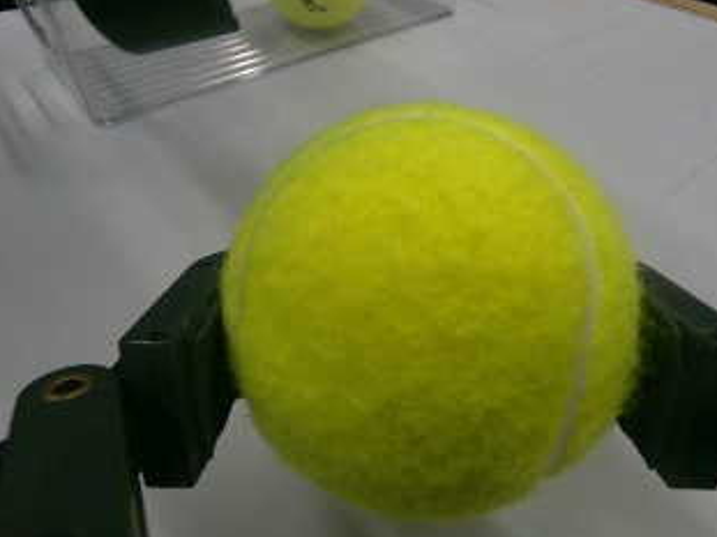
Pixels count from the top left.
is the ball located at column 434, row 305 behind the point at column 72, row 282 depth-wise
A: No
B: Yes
A
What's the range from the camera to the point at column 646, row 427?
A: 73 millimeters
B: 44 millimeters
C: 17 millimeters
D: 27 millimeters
A
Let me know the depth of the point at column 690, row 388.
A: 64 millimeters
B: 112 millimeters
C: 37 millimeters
A
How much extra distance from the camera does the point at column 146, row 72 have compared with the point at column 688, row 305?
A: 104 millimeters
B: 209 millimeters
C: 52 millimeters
B
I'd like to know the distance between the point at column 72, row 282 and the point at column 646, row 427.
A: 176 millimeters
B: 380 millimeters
A
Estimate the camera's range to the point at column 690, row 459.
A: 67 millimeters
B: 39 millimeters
A
